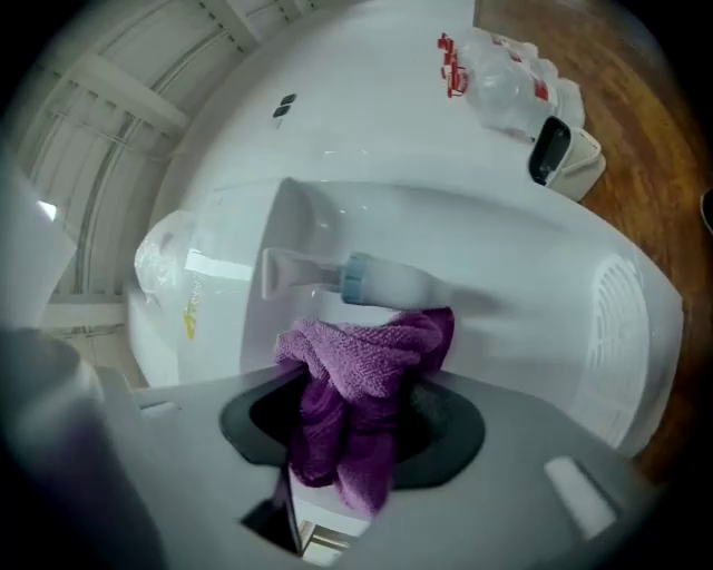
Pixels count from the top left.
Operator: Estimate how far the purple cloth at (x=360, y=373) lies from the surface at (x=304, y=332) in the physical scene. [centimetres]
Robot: 4.0 cm
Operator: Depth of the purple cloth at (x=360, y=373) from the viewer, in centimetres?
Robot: 7.8 cm
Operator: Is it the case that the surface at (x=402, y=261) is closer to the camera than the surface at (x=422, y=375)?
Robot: Nope
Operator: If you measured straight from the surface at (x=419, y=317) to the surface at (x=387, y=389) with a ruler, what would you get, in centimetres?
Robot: 4.3 cm
